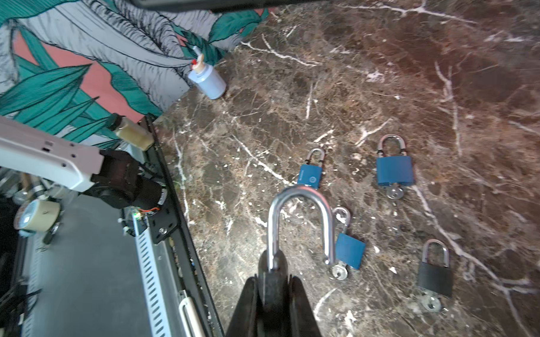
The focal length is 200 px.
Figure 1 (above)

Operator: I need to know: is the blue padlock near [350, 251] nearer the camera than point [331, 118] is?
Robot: yes
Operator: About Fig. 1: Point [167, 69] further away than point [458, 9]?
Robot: yes
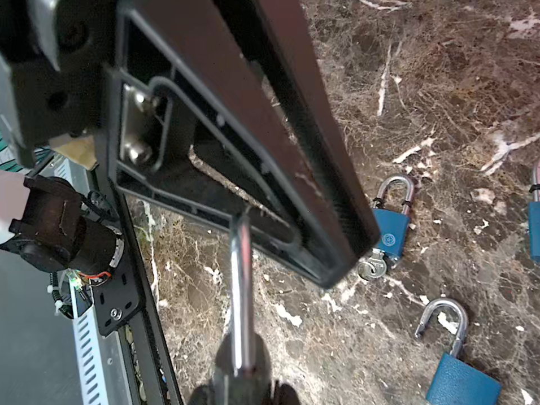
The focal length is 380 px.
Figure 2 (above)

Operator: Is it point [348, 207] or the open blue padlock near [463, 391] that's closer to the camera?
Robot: point [348, 207]
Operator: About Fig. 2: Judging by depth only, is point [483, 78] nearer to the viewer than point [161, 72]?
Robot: no
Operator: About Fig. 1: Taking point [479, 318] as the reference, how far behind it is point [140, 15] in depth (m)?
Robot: 0.287 meters
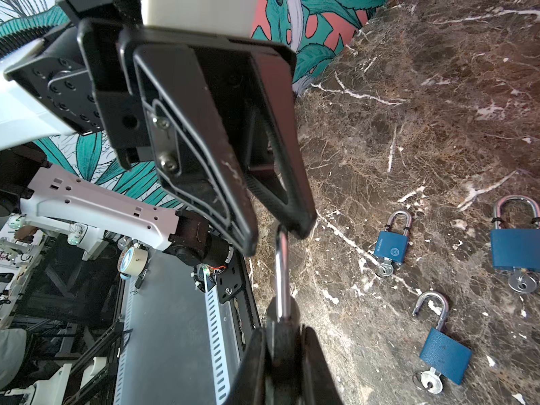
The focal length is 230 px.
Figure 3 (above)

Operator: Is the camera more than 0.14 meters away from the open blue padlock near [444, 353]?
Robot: yes
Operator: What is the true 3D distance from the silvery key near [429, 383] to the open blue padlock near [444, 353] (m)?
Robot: 0.035 meters
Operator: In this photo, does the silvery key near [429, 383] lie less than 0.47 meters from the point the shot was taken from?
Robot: yes
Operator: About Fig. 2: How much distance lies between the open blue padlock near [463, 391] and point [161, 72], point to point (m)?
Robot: 0.283 meters
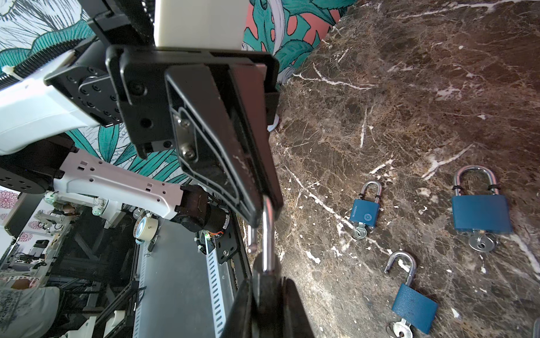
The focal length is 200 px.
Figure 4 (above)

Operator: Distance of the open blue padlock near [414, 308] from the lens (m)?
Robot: 0.228 meters
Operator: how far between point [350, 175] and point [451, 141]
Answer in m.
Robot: 0.143 meters
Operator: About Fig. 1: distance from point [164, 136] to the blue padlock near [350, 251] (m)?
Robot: 0.542 meters
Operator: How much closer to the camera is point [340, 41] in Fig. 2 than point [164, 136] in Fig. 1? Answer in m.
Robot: 0.109 meters
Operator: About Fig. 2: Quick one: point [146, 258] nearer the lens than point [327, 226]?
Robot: no
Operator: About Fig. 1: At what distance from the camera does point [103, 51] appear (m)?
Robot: 0.507 meters
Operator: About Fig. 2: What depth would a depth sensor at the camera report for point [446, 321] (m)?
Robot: 0.306 meters
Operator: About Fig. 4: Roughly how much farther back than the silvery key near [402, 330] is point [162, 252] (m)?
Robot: 0.444 meters
